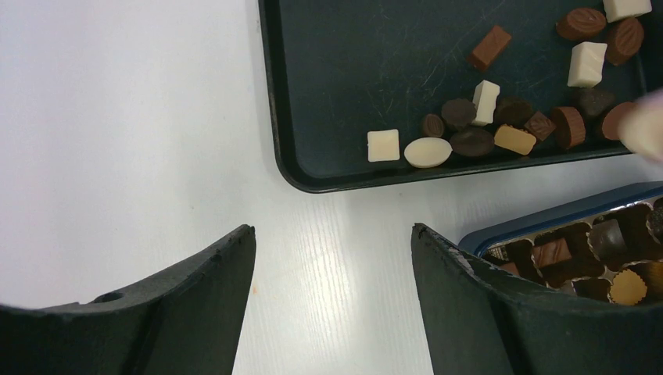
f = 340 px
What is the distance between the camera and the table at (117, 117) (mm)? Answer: 351 mm
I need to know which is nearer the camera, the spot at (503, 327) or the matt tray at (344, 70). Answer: The spot at (503, 327)
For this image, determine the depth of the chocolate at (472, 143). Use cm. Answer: 28.9 cm
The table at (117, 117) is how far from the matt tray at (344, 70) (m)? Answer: 0.242 m
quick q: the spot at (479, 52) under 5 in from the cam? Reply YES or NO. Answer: NO
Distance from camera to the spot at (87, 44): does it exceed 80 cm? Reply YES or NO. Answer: NO
